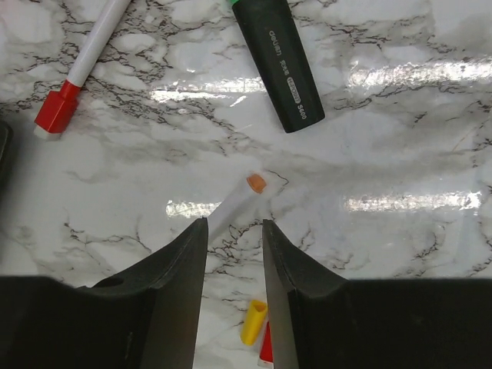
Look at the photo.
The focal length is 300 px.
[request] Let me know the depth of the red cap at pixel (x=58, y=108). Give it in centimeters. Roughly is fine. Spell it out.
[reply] Eighteen centimetres.
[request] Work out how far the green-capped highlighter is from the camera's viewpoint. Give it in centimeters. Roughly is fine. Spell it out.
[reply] Fifteen centimetres.
